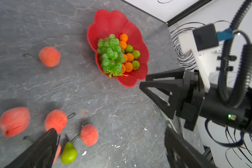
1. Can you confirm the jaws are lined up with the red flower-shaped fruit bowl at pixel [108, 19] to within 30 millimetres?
No
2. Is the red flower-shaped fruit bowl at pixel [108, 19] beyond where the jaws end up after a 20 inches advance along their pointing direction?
No
